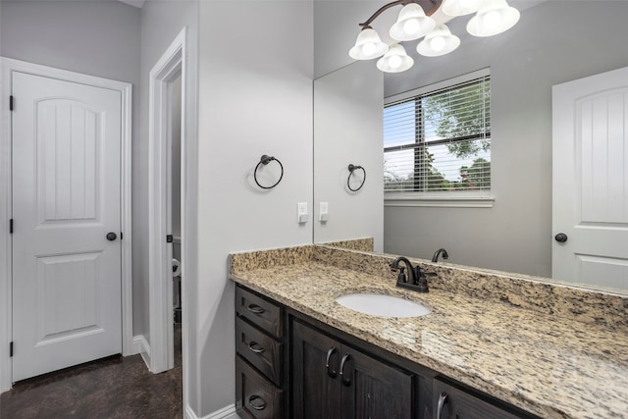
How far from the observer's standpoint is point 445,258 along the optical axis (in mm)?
1414

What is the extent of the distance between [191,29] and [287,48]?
1.80 ft

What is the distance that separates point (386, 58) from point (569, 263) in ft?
3.92

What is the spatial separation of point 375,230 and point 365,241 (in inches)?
4.1

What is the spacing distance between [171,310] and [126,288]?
50 centimetres

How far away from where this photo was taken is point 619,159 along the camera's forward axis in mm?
961

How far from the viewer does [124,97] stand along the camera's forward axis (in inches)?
97.3

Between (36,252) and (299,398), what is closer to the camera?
(299,398)

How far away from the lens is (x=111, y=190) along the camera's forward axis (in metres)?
2.42

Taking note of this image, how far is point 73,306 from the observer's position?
2.30 meters

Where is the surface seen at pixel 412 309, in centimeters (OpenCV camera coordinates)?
(39, 40, 127)

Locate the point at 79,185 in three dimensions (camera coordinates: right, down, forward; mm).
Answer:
(-1694, -170, 2297)

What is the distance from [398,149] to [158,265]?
5.81 ft

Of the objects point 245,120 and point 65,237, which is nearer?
point 245,120

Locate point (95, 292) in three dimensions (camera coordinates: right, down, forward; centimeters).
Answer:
(-164, 63, 239)

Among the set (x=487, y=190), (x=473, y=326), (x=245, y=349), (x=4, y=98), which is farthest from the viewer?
(x=4, y=98)

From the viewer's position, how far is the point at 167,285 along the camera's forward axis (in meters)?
2.25

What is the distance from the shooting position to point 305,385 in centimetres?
125

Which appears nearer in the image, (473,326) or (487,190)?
(473,326)

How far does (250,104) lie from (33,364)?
2297 mm

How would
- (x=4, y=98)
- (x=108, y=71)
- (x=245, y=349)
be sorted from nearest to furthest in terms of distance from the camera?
1. (x=245, y=349)
2. (x=4, y=98)
3. (x=108, y=71)

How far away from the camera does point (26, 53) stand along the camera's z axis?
2100 mm

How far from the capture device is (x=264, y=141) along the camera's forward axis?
178 cm
